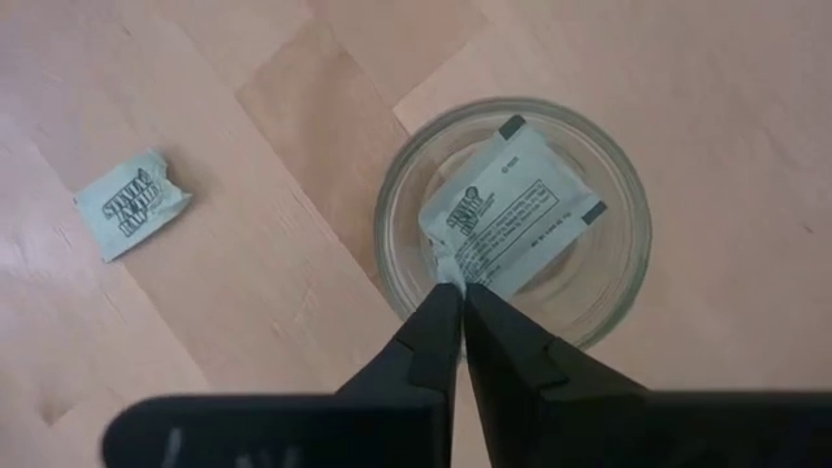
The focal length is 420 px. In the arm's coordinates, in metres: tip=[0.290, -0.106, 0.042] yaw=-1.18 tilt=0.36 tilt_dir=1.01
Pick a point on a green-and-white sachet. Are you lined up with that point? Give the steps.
Green-and-white sachet: at (514, 221)
Where the gripper would land: (472, 273)
Gap right in the picture ≈ 0.014 m
Gap up in the picture ≈ 0.021 m
Picture right, in the arm's axes = (cos(yaw), sin(yaw)) = (cos(-1.18), sin(-1.18)) = (0.381, -0.925)
Picture up, in the arm's axes = (-sin(yaw), cos(yaw)) = (0.925, 0.381)
Move = gap right × picture right + gap up × picture up = 0.014 × (0.381, -0.925) + 0.021 × (0.925, 0.381) = (0.025, -0.005) m
Target = tip + move = (0.290, -0.106) + (0.025, -0.005) = (0.315, -0.111) m
Distance to move = √(0.025² + (-0.005)²) = 0.025 m
Lined up (within 0.02 m)? 0.025 ≥ 0.02, so no
